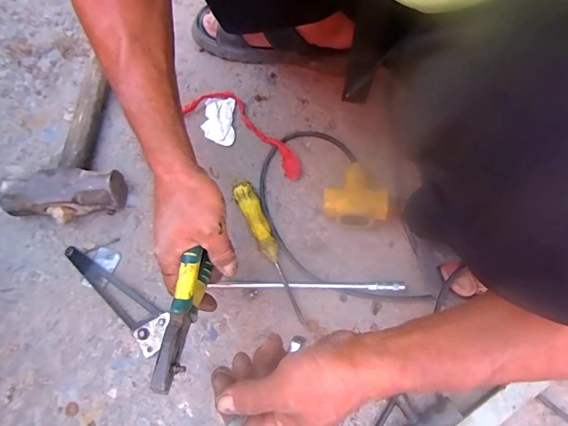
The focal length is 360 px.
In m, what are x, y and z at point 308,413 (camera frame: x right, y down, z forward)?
(0.018, 0.145, 0.262)

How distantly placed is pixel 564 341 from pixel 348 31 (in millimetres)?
459

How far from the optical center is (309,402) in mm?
262

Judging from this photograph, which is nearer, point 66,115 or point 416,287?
point 416,287

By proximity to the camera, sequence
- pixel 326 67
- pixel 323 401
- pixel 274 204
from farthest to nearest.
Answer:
pixel 326 67, pixel 274 204, pixel 323 401

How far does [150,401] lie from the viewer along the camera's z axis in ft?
1.421

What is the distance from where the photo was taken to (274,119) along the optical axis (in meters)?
0.561

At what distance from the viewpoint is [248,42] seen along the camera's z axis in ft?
1.836

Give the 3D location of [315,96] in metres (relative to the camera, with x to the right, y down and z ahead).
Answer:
(0.049, -0.183, 0.570)

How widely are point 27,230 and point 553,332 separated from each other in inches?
23.63

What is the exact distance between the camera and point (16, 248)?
490 millimetres

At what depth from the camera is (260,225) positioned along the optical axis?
0.478 m

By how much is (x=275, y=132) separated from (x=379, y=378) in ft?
1.258

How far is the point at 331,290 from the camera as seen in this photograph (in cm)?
48.0

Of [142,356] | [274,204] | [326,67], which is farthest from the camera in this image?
[326,67]

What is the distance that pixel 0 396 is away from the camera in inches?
17.00

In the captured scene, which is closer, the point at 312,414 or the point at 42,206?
the point at 312,414

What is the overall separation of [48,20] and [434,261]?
73.9 centimetres

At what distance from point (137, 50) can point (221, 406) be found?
0.306 meters

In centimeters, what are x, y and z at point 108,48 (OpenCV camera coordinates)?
(-15.2, -14.3, 31.4)

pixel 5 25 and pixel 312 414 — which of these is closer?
pixel 312 414

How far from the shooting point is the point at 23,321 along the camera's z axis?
1.504ft

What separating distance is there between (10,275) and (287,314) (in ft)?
1.208
